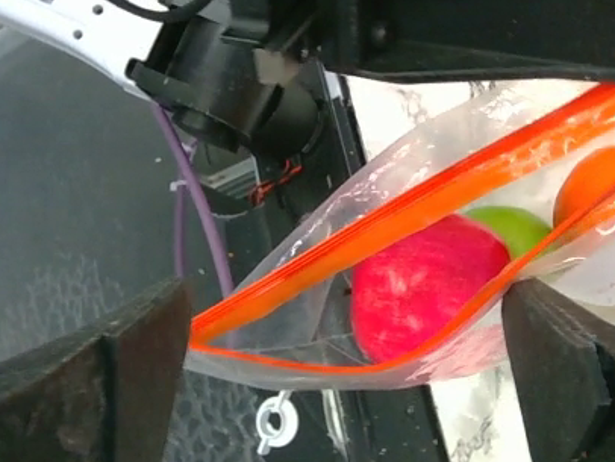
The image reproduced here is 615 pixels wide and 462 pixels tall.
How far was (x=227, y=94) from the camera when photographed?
343 mm

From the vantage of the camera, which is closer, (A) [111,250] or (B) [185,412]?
(B) [185,412]

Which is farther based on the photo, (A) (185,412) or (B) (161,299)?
(A) (185,412)

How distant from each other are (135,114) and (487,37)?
471 mm

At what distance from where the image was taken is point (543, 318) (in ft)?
0.366

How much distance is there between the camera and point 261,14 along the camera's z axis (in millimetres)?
132

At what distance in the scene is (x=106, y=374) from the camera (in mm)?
105

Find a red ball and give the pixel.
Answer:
[426,290]

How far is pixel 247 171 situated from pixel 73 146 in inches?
8.56

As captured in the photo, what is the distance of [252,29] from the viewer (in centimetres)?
13.5

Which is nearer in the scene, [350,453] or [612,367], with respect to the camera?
[612,367]

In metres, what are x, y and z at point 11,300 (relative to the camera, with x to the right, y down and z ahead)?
(-0.277, 0.065, 0.593)

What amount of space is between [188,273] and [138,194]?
97 millimetres

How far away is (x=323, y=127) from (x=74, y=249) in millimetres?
268

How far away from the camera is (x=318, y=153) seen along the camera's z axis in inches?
17.61

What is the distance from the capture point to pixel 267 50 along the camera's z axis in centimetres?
13.3

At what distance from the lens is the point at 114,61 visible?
347mm

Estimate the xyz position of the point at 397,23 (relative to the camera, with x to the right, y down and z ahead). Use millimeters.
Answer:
(22, -51, 144)
